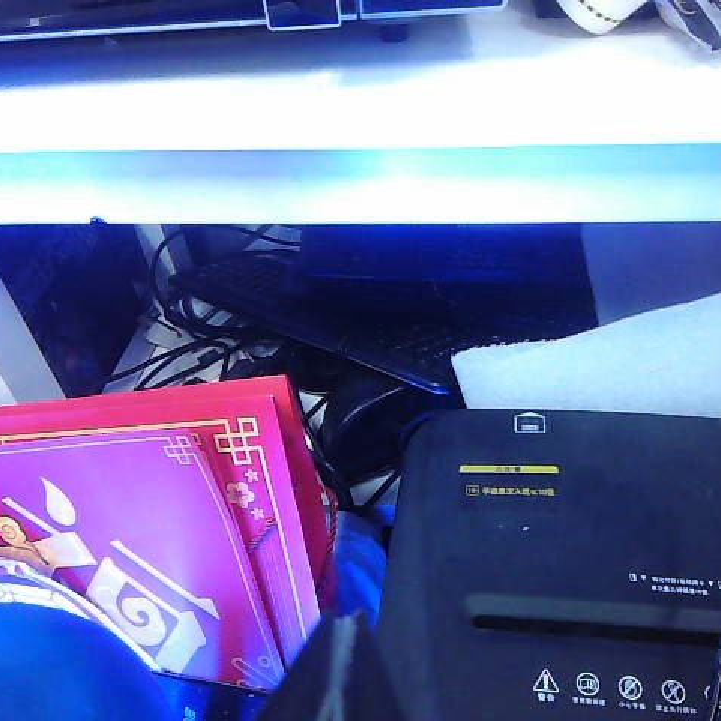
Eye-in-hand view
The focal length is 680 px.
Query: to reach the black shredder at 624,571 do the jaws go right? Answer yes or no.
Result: yes
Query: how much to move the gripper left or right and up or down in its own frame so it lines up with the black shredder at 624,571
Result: The gripper should go 13.4 centimeters right and 24.1 centimeters down.
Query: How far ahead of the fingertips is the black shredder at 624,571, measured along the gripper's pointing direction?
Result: Around 22.3 centimeters forward.
